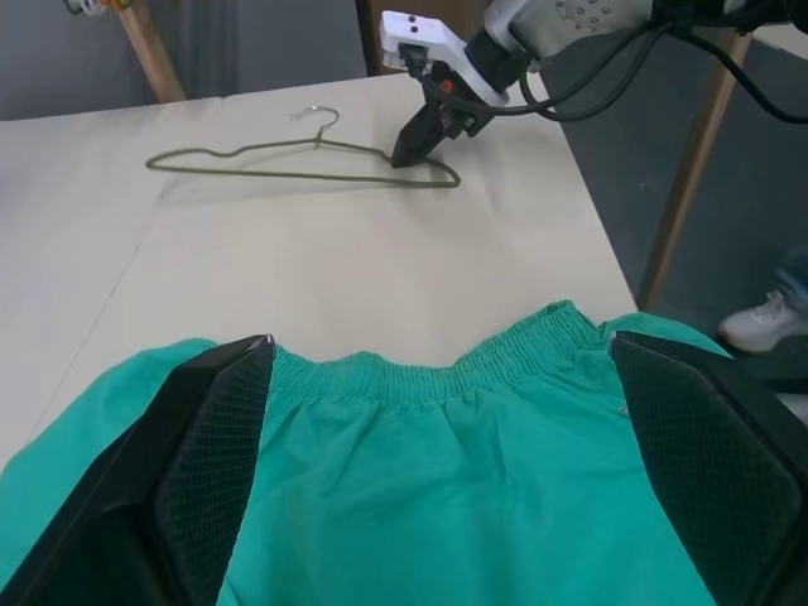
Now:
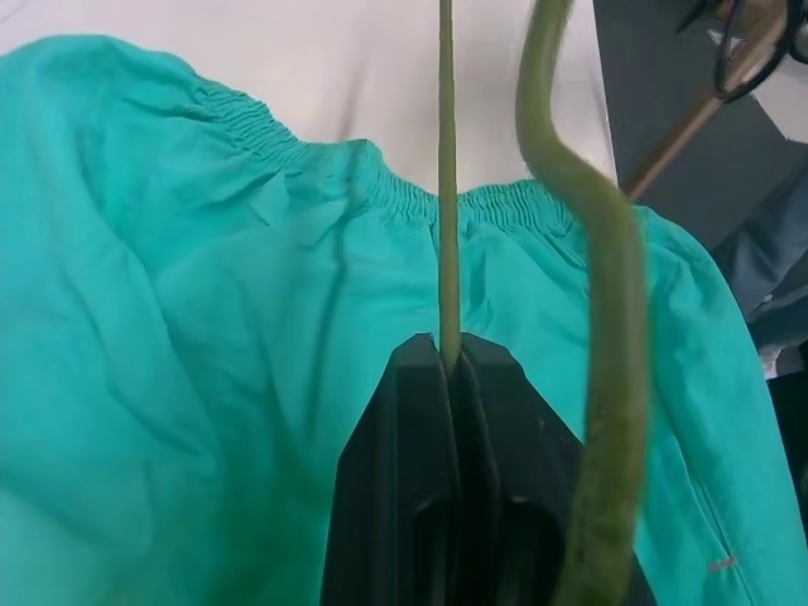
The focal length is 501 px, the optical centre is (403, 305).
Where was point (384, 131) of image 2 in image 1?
[387, 313]
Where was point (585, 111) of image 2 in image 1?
[568, 209]
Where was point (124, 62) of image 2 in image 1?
[162, 363]
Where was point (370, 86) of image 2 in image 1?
[366, 274]
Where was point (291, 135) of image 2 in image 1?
[306, 361]
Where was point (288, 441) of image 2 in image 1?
out of view
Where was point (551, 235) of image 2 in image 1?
[558, 372]
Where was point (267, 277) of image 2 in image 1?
[307, 524]
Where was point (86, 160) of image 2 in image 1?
hidden
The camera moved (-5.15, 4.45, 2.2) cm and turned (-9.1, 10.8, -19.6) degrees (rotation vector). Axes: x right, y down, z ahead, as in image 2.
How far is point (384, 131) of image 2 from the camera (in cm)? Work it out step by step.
Match in image 1: (387, 313)
Lens distortion: small
With the camera's turn undone = (387, 313) rotated by (9.1, -10.8, 19.6) degrees = (304, 211)
Parallax in x = 304 - 384 = -80 px
Pixels from centre = 304 - 403 = -99 px
Depth = (focal length * move right - pixels from centre * move ahead) / parallax = (501 * (-5.15) - (-99) * 2.2) / (-80) = (-2580.15 - (-217.8)) / (-80) = -2362.35 / (-80) = 29.5 cm
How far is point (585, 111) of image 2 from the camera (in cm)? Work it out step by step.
Match in image 1: (568, 209)
Lens distortion: small
With the camera's turn undone = (568, 209) rotated by (9.1, -10.8, 19.6) degrees = (509, 177)
Parallax in x = 509 - 585 = -76 px
Pixels from centre = 509 - 403 = 106 px
Depth = (focal length * move right - pixels from centre * move ahead) / parallax = (501 * (-5.15) - 106 * 2.2) / (-76) = (-2580.15 - 233.2) / (-76) = -2813.35 / (-76) = 37.0 cm
